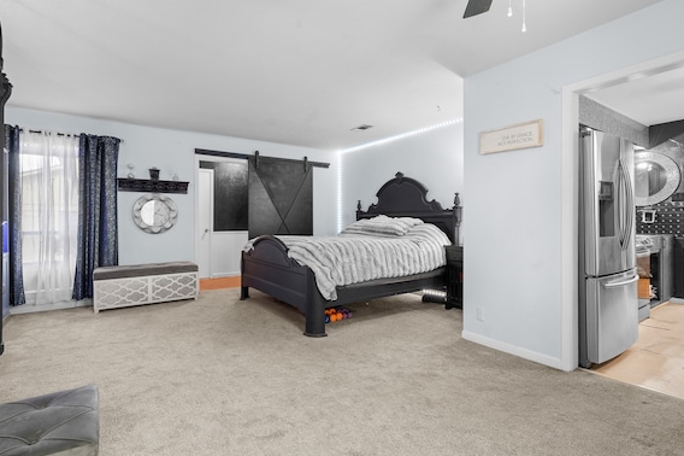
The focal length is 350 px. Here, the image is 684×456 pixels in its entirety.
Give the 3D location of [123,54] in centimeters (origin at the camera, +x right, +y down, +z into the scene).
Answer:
(-177, -140, 283)

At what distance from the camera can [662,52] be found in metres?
2.25

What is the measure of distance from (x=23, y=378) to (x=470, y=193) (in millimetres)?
3739

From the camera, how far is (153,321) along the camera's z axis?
3787 mm

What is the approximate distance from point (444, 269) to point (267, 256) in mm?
2237

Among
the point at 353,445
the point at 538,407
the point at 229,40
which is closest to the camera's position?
the point at 353,445

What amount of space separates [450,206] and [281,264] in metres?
2.56

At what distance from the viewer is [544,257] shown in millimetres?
2755

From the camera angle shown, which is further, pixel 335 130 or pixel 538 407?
pixel 335 130

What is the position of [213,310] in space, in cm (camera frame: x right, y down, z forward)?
(-155, 100, 423)

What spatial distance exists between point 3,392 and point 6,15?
2.41 metres

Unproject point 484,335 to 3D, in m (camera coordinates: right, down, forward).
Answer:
(1.26, 0.95, 3.16)

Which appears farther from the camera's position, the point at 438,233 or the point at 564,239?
the point at 438,233

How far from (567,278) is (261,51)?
2.91 metres

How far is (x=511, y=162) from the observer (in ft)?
9.76

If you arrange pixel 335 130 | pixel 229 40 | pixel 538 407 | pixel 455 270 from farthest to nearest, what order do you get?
pixel 335 130
pixel 455 270
pixel 229 40
pixel 538 407

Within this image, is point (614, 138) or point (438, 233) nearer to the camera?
point (614, 138)

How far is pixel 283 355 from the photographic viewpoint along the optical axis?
2.85m

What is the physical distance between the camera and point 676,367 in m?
2.73

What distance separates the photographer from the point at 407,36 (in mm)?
2631

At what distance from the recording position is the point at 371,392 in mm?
2246

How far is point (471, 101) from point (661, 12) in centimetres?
132

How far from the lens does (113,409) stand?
1994 millimetres
